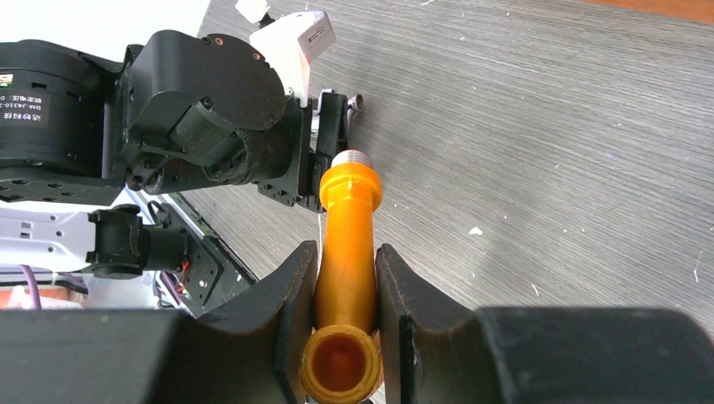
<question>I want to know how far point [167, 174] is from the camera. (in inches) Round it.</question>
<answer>9</answer>
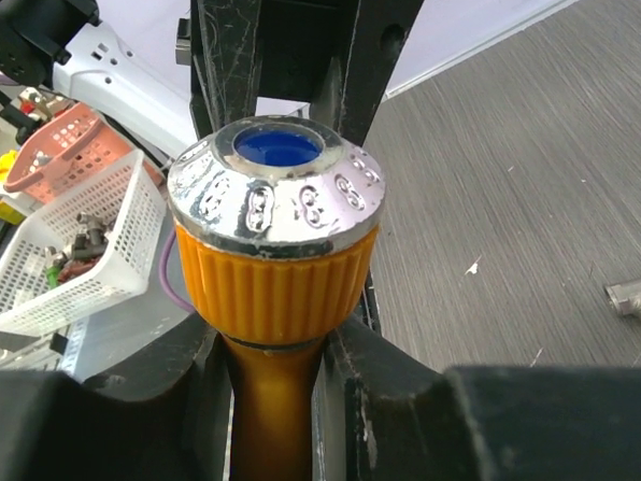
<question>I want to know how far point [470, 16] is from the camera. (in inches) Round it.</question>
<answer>27</answer>
